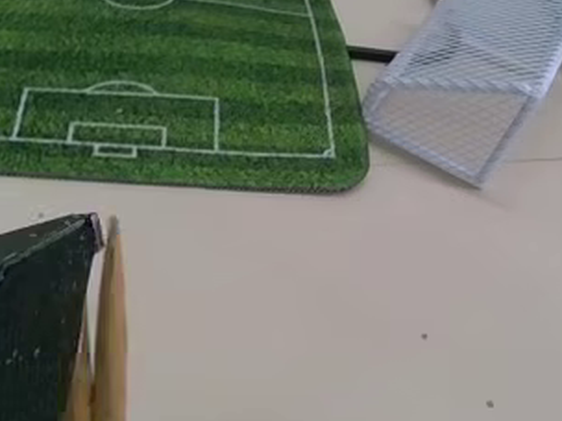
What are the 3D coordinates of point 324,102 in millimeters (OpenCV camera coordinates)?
(20, -50, 334)

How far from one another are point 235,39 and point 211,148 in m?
0.076

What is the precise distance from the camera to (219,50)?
0.345 meters

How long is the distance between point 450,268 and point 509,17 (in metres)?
0.135

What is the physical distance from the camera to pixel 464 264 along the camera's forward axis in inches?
11.54

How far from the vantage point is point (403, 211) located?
12.13 inches

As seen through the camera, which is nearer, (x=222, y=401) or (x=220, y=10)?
(x=222, y=401)

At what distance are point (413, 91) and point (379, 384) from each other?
0.443 ft

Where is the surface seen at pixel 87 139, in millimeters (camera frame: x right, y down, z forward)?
(-77, -29, 294)

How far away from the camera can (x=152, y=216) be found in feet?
0.913

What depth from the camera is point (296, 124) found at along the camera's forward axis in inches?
12.69

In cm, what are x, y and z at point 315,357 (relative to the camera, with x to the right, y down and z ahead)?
(1.2, 5.0, 24.9)

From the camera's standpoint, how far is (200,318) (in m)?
0.251

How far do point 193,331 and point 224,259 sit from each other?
0.034 meters

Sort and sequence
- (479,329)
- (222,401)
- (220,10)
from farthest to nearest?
(220,10)
(479,329)
(222,401)

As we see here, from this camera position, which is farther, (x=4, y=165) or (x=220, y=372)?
(x=4, y=165)

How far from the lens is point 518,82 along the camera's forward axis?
0.980 feet

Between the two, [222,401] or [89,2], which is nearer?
[222,401]

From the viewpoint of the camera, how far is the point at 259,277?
10.56 inches

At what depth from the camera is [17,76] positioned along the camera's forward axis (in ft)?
1.023

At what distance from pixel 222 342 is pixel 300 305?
3.3 cm

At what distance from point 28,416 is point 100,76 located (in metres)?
0.261

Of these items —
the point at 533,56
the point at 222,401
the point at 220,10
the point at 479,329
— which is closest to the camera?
the point at 222,401
